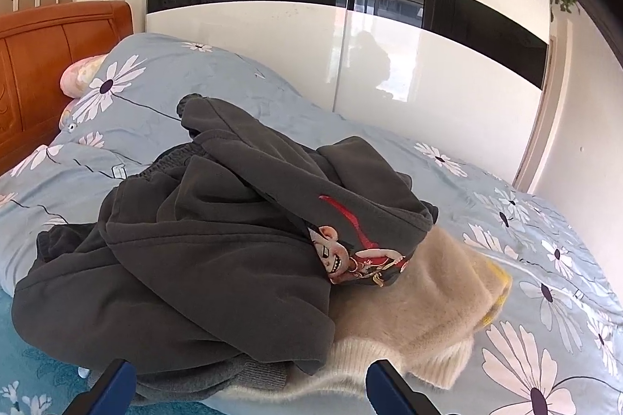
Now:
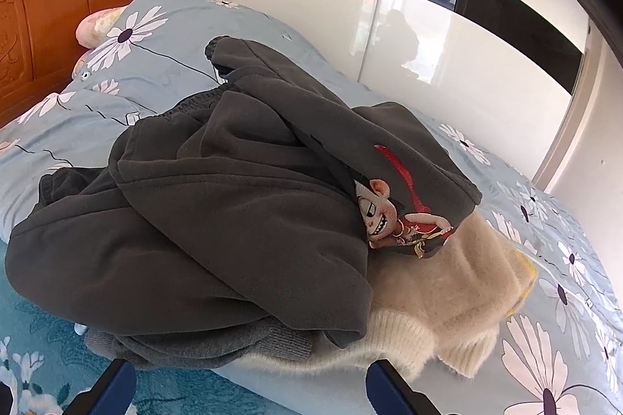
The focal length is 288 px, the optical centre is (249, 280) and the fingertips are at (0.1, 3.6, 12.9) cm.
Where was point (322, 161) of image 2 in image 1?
[281, 212]
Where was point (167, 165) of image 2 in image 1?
[147, 228]
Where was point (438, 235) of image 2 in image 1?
[391, 265]
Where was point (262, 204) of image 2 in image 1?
[229, 258]
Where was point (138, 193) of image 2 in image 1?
[125, 252]
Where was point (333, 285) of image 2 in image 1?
[291, 323]
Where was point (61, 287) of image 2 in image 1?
[64, 336]
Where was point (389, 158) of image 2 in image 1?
[335, 205]
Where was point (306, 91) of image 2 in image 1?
[260, 152]
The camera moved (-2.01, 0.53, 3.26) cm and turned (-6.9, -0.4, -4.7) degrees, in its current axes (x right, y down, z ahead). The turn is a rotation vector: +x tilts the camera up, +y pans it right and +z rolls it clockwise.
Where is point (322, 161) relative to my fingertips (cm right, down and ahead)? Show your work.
Same point in image 1: (281, 212)
Lens distortion: too large to triangulate
Depth: about 18.5 cm
Right of the camera: about 5.1 cm
Down from the camera: about -8.3 cm
Offset = (right, down, depth) - fingertips = (5.1, -8.3, 18.5) - (0.1, 3.6, 12.9) = (5.0, -11.9, 5.6) cm
Between the fingers? no
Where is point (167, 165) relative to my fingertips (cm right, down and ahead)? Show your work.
Same point in image 1: (147, 228)
Lens distortion: too large to triangulate
Depth: about 19.8 cm
Right of the camera: about -6.2 cm
Down from the camera: about -8.6 cm
Offset = (right, down, depth) - fingertips = (-6.2, -8.6, 19.8) - (0.1, 3.6, 12.9) = (-6.3, -12.2, 6.9) cm
Between the fingers? no
